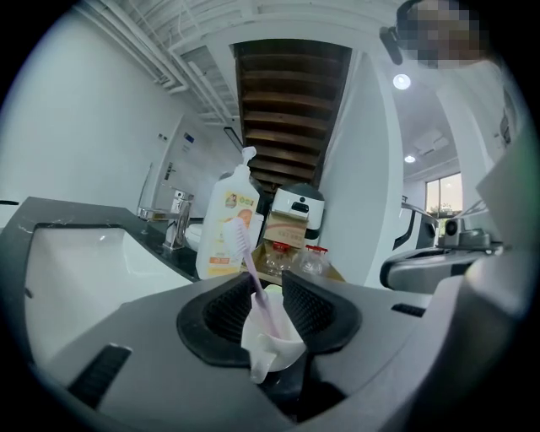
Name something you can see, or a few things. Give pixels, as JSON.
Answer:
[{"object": "toothbrush", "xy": [251, 263]}, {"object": "white cup", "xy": [272, 342]}]

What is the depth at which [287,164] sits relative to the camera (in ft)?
6.977

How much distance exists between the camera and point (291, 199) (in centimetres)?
121.1

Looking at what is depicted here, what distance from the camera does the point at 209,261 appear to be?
9.46 inches

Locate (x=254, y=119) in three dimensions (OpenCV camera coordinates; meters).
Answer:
(-0.214, -1.304, 1.511)

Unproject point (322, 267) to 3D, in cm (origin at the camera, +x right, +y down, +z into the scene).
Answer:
(36.0, 36.8, 79.4)

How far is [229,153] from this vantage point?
3.487 m

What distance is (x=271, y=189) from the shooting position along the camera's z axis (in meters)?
2.464

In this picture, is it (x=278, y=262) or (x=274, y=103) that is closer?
(x=278, y=262)

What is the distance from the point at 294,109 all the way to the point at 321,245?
1663mm

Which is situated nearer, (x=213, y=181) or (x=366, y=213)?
(x=366, y=213)

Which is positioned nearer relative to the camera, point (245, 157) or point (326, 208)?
point (245, 157)

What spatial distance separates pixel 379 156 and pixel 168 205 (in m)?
2.927

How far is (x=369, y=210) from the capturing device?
0.585 meters

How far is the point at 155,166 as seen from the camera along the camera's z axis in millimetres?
1577

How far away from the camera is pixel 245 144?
1.904 m

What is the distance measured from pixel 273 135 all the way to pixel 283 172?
2.164 ft

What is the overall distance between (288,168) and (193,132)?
2.076 metres
